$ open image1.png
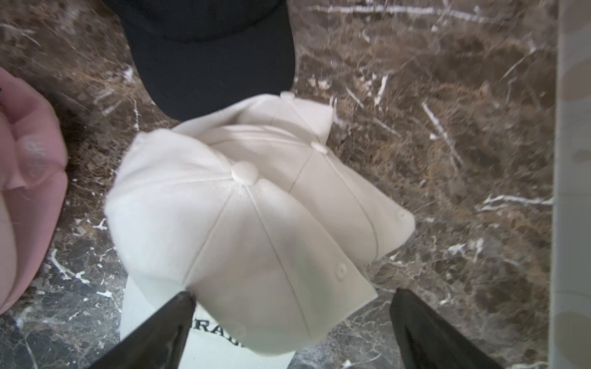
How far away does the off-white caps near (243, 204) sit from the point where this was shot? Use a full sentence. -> The z-distance from the camera to the off-white caps near (243, 204) is 10.4 centimeters.
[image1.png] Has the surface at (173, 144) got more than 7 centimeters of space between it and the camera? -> yes
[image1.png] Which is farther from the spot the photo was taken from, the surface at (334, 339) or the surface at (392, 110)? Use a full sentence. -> Measured from the camera, the farther of the surface at (334, 339) and the surface at (392, 110) is the surface at (392, 110).
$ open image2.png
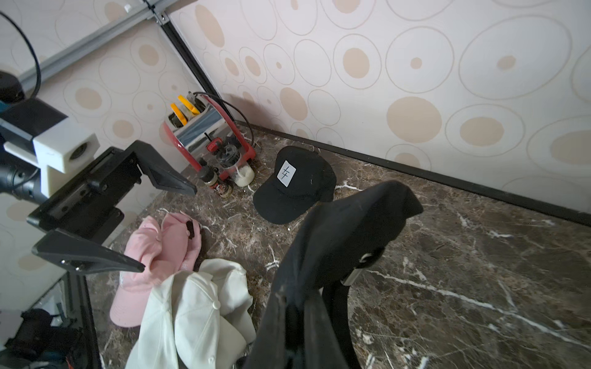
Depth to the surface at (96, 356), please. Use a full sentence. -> The image puts the surface at (96, 356) at a depth of 47.7 centimeters.
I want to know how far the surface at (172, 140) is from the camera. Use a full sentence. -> From the lens, the surface at (172, 140) is about 57.3 centimeters away.
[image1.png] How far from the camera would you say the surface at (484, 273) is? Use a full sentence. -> The estimated depth of the surface at (484, 273) from the camera is 23.3 centimeters.
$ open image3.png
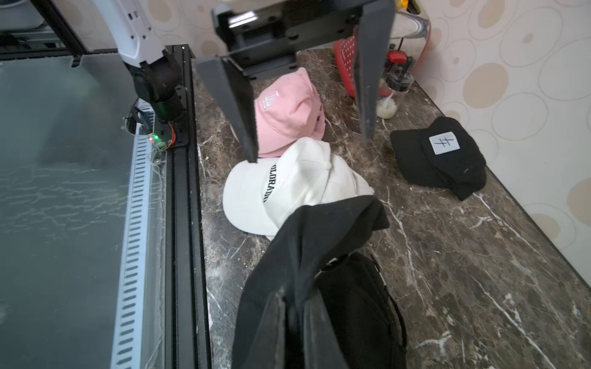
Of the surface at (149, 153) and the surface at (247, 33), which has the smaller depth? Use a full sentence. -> The nearer to the camera, of the surface at (149, 153) and the surface at (247, 33), is the surface at (247, 33).
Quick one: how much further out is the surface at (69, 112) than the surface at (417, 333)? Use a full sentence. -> The distance from the camera to the surface at (69, 112) minus the distance to the surface at (417, 333) comes out to 15.4 centimeters.
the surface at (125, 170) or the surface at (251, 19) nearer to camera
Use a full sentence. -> Depth-wise, of the surface at (125, 170) and the surface at (251, 19), the nearer is the surface at (251, 19).
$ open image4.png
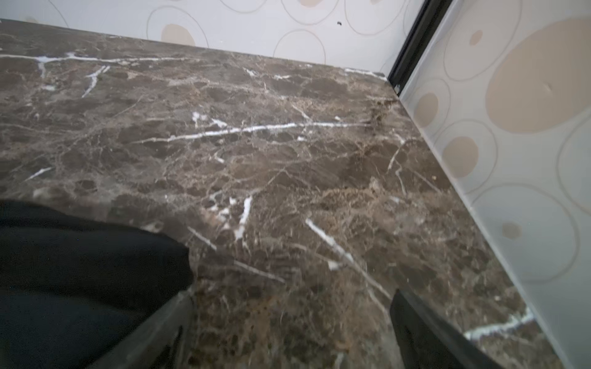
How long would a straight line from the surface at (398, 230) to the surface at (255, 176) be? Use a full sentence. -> The surface at (255, 176) lies at a distance from the surface at (398, 230) of about 14.3 centimeters.
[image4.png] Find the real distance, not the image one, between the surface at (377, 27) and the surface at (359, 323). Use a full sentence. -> The surface at (359, 323) lies at a distance from the surface at (377, 27) of about 43.8 centimeters.
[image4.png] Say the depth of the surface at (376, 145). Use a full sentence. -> Along the camera's viewing axis, the surface at (376, 145) is 26.1 centimeters out.
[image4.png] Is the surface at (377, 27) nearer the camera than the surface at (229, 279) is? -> no
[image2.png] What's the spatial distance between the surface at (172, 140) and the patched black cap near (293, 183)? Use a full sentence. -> The patched black cap near (293, 183) lies at a distance from the surface at (172, 140) of about 36.2 centimeters.
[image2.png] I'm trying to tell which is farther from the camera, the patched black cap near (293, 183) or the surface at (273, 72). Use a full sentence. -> Between the patched black cap near (293, 183) and the surface at (273, 72), the more distant from the lens is the surface at (273, 72).
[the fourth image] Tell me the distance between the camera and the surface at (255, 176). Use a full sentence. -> The surface at (255, 176) has a depth from the camera of 20.4 centimeters.
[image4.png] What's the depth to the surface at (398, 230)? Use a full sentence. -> Along the camera's viewing axis, the surface at (398, 230) is 19.1 centimeters out.
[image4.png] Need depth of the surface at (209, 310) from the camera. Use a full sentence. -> From the lens, the surface at (209, 310) is about 13.4 centimeters away.
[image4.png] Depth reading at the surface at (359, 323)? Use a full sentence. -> The distance from the camera to the surface at (359, 323) is 14.3 centimeters.
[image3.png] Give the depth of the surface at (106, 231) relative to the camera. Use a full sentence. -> Relative to the camera, the surface at (106, 231) sits at a depth of 37.3 centimeters.
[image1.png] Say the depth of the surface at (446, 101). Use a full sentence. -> In camera coordinates, the surface at (446, 101) has a depth of 25.8 centimeters.
